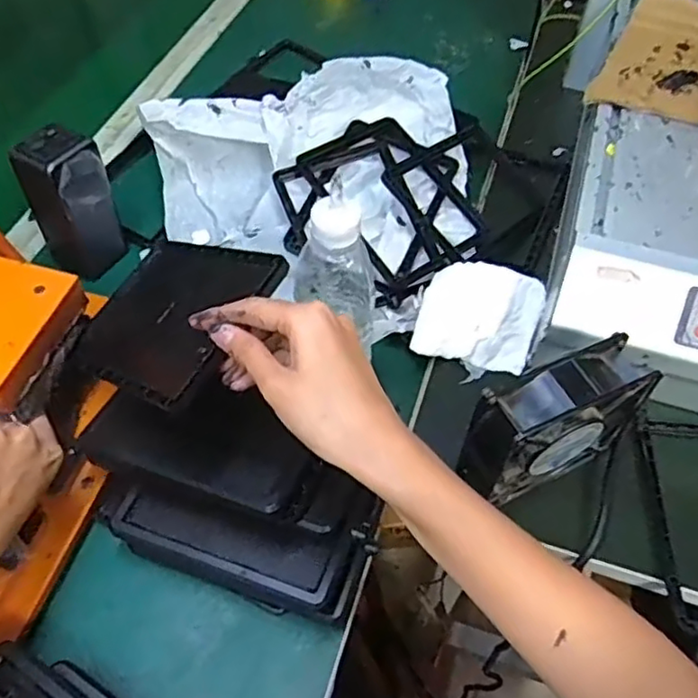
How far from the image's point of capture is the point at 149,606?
1.509 ft

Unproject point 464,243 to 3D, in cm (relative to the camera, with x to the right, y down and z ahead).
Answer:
(11.0, -10.0, 61.6)

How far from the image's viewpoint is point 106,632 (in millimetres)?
451

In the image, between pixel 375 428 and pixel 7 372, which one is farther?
pixel 7 372

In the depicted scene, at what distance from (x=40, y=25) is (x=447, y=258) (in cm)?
94.9

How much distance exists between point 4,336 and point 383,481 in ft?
0.91

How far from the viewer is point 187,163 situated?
0.66 metres

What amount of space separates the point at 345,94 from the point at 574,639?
0.53 m

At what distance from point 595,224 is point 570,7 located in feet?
1.95

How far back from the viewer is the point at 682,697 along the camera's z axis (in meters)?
0.32

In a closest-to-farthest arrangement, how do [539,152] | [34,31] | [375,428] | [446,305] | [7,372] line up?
1. [375,428]
2. [7,372]
3. [446,305]
4. [539,152]
5. [34,31]

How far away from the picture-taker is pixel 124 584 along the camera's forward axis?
46.4cm

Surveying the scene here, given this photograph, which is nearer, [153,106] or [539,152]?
[153,106]

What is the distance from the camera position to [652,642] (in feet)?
1.11

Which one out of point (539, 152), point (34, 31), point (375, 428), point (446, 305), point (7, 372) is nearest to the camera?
point (375, 428)

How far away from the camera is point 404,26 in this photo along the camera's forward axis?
894 millimetres

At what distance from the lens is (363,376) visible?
1.130ft

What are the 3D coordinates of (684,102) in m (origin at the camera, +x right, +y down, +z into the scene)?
(0.302, -0.223, 0.583)

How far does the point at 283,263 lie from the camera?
1.344ft

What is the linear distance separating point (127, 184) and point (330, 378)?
1.557ft

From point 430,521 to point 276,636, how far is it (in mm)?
185

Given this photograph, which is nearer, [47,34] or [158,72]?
[158,72]

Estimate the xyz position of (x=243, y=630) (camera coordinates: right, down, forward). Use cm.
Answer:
(-7.3, 19.6, 45.3)
